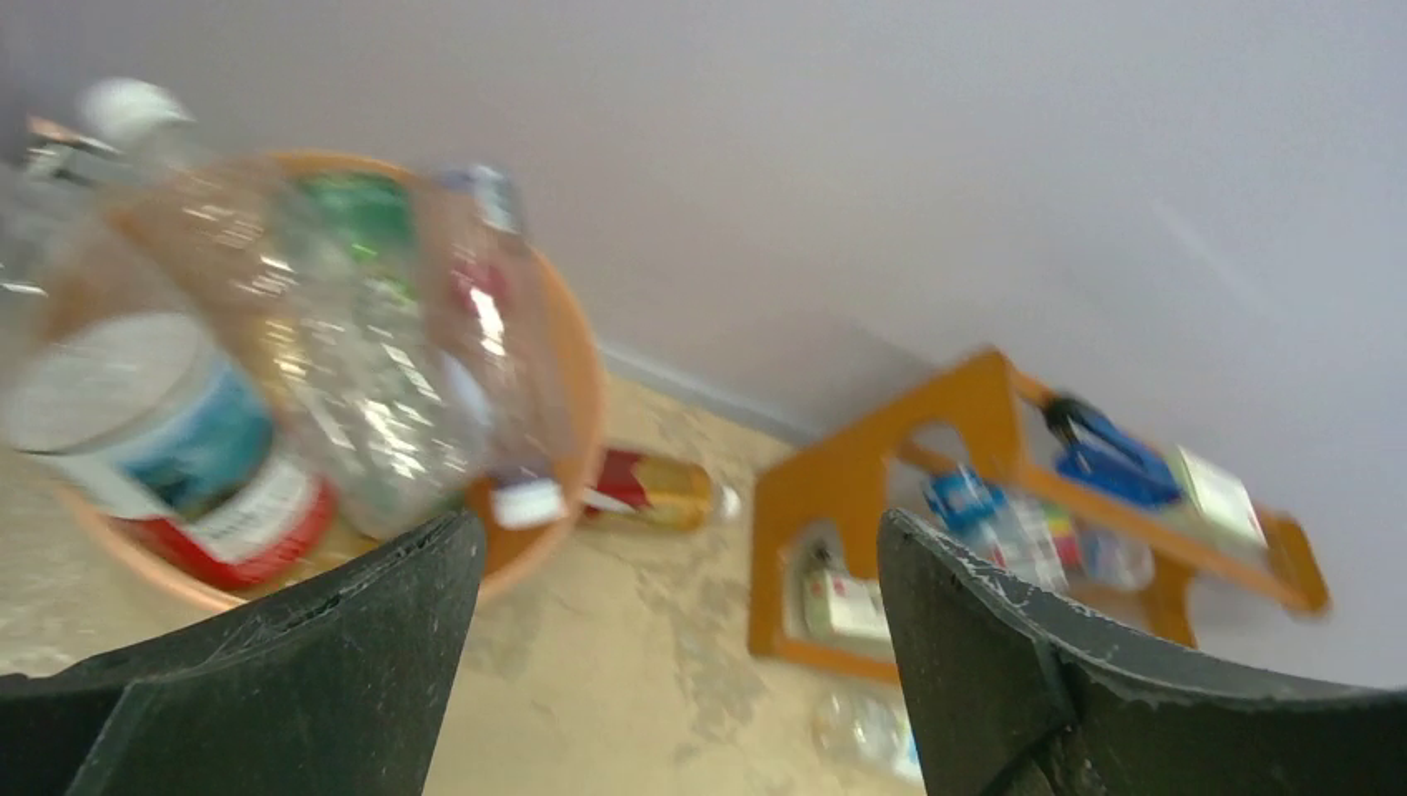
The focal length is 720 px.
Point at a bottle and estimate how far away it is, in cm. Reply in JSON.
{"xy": [481, 291], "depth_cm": 34.9}
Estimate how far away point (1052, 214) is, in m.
0.53
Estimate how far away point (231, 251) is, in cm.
28.4
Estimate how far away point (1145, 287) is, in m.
0.58
